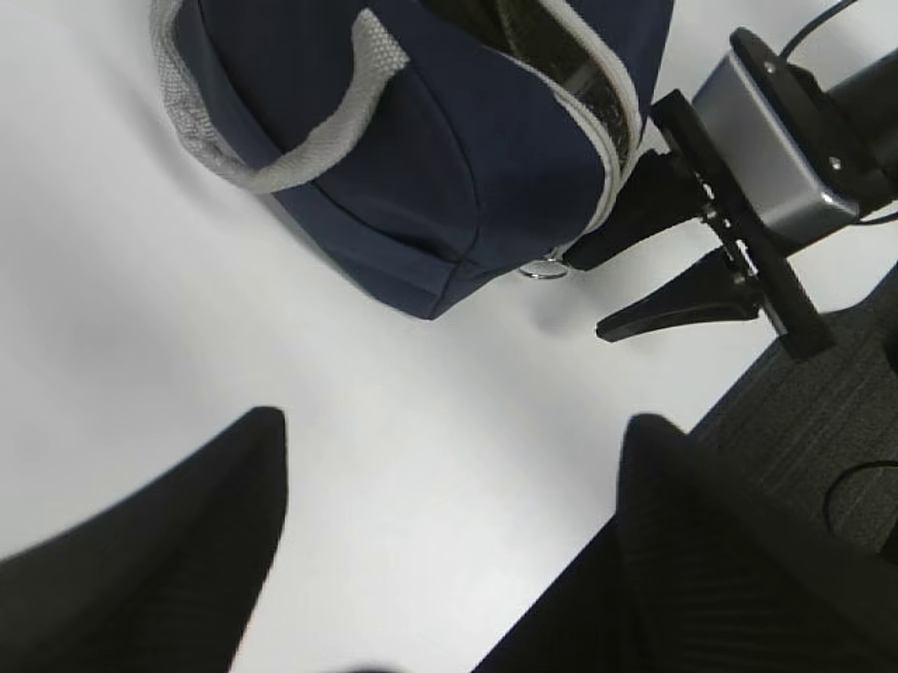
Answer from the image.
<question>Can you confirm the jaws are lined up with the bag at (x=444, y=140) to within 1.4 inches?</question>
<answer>no</answer>
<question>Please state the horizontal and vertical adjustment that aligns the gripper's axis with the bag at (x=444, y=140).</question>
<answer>0.5 centimetres left / 4.6 centimetres up</answer>
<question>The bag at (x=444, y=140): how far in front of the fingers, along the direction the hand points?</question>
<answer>11.3 centimetres</answer>
